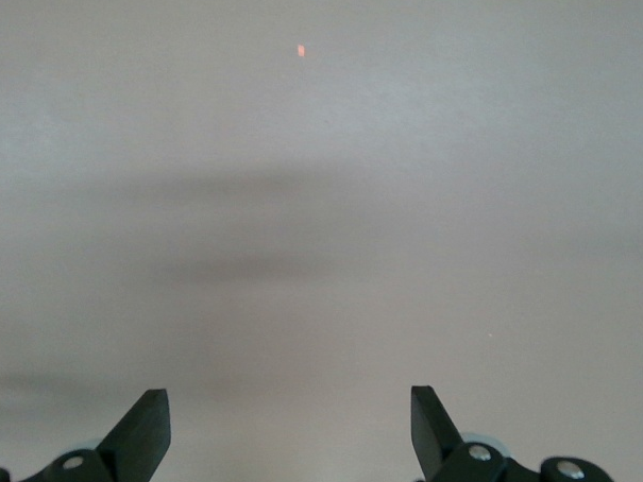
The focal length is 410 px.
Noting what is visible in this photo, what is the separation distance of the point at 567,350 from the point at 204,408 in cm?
48.9

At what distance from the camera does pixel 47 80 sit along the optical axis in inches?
18.24

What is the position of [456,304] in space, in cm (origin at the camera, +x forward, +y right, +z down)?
(52.2, 17.1, 8.0)

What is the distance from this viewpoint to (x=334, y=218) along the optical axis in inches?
19.59

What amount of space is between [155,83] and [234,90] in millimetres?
90

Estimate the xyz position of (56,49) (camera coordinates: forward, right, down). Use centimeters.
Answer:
(45.6, -29.7, -21.5)

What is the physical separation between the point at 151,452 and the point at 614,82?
1.846 ft

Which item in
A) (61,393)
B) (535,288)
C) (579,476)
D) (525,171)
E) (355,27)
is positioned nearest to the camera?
(579,476)

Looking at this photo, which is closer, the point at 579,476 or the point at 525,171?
the point at 579,476

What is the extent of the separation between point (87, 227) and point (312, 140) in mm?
297

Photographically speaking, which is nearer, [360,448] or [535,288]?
[535,288]

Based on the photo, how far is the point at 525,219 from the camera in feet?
1.63

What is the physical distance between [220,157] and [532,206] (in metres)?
0.38

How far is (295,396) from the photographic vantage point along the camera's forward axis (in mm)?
553

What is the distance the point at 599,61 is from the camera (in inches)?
17.94

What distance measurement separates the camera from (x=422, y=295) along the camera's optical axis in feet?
1.70

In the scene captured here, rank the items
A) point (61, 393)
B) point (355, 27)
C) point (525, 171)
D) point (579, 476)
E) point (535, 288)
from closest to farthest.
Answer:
point (579, 476) → point (355, 27) → point (525, 171) → point (535, 288) → point (61, 393)

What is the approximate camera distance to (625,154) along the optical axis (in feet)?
1.57

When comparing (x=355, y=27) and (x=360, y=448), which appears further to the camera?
(x=360, y=448)

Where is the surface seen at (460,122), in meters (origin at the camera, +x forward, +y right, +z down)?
(0.472, 0.159, -0.136)

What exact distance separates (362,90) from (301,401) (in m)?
0.41

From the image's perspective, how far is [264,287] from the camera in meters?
0.52

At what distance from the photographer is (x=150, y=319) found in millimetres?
528
